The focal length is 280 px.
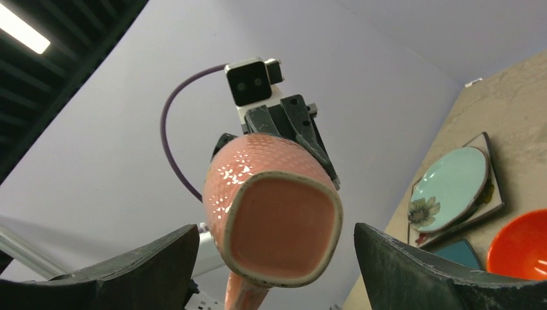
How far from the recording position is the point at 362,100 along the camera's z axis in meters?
0.810

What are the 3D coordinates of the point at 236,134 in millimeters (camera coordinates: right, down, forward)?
(-116, -67, 775)

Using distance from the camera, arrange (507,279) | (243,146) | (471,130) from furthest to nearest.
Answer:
1. (471,130)
2. (243,146)
3. (507,279)

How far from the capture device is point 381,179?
78.8 centimetres

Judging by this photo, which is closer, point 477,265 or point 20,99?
point 477,265

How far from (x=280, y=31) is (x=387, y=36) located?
0.322 m

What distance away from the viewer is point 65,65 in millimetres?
2148

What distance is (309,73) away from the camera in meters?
0.810

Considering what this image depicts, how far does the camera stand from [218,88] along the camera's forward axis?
787 mm

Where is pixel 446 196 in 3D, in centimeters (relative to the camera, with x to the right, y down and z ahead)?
(34.2, 7.8, 56.6)

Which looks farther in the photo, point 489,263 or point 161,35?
point 161,35

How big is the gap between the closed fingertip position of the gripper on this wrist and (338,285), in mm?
704

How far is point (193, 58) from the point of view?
31.33 inches

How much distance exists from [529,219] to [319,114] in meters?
0.542

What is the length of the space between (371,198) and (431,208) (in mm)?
208

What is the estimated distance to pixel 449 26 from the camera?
682 millimetres

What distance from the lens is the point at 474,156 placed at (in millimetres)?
542

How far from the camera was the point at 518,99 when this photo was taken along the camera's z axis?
558 mm

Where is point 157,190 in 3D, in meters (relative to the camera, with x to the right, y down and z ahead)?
(-0.327, 0.085, 0.750)

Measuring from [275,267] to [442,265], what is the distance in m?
0.064

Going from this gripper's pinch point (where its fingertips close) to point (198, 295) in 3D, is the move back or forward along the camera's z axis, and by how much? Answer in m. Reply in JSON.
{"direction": "forward", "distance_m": 0.327}

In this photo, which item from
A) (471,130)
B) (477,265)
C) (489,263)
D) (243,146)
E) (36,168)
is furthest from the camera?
(36,168)

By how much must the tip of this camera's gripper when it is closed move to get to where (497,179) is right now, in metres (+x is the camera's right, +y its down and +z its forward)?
(0.365, -0.001, 0.313)

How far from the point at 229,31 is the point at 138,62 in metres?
0.274

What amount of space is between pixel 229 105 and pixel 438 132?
2.004 ft

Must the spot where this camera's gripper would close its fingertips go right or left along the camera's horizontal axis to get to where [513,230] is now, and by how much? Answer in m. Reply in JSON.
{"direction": "right", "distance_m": 0.291}

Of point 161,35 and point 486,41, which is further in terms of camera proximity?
point 161,35
